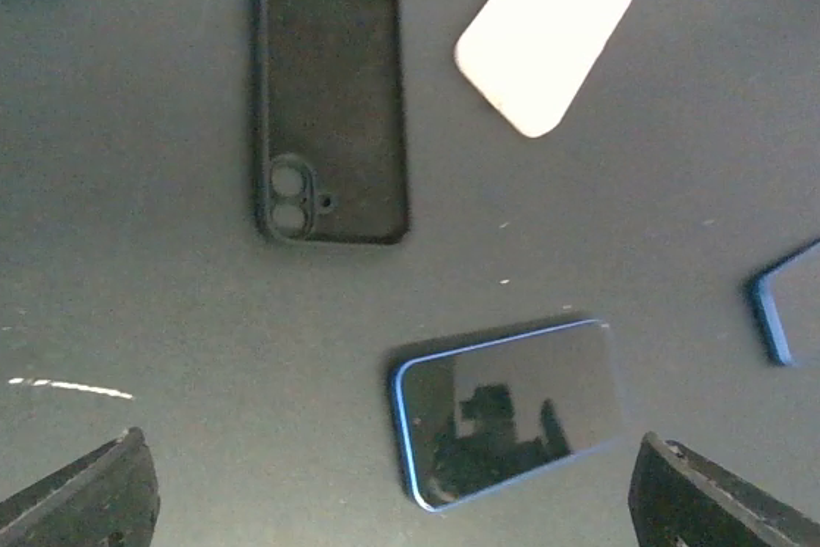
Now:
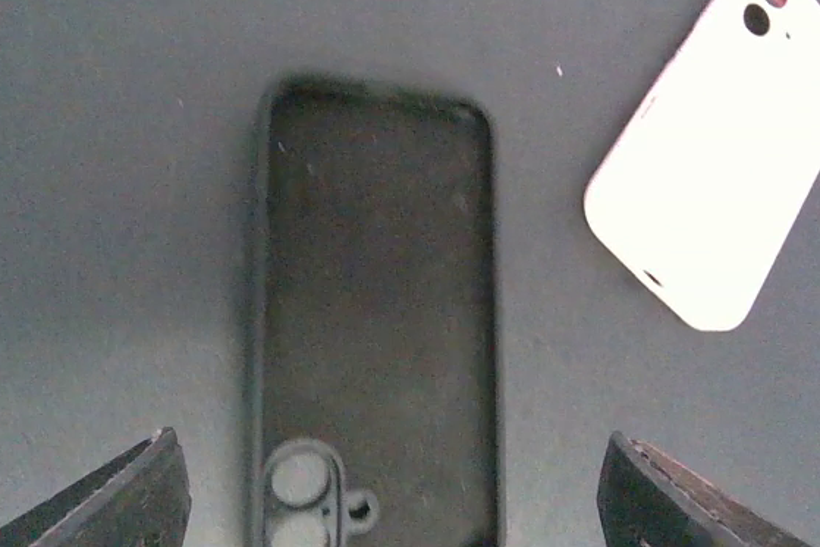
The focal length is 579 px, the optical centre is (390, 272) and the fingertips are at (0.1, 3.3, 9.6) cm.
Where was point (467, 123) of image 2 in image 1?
out of view
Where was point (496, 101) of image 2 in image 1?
out of view
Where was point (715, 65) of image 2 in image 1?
out of view
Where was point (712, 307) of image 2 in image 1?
[532, 118]
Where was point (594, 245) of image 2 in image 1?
[461, 78]
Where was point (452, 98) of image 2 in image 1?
out of view
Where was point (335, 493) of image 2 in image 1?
[309, 191]
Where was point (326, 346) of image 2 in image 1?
[302, 106]
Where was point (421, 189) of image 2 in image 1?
[356, 24]
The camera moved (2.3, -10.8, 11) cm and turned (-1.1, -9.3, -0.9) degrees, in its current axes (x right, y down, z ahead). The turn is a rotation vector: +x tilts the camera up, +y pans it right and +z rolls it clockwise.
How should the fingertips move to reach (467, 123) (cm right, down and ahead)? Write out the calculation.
Match in image 1: out of view, so can't triangulate
Estimated depth ≈ 19.0 cm
Right of the camera = (x - centre x) · depth / focal length = (467 - 390) · 19.0 / 579 = 2.5 cm
Down from the camera = (y - centre y) · depth / focal length = (123 - 272) · 19.0 / 579 = -4.9 cm
From the fingertips = (right, down, depth) - fingertips = (2.5, -4.9, 19.0) - (0.1, 3.3, 9.6) = (2.4, -8.2, 9.4) cm
If I closed now, would that point be between the fingertips? no
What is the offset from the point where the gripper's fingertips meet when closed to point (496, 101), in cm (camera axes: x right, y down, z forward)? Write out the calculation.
Match in image 1: out of view, so can't triangulate
Estimated depth ≈ 20.0 cm
Right of the camera = (x - centre x) · depth / focal length = (496 - 390) · 20.0 / 579 = 3.7 cm
Down from the camera = (y - centre y) · depth / focal length = (101 - 272) · 20.0 / 579 = -5.9 cm
From the fingertips = (right, down, depth) - fingertips = (3.7, -5.9, 20.0) - (0.1, 3.3, 9.6) = (3.6, -9.2, 10.4) cm
If I closed now, would that point be between the fingertips? no
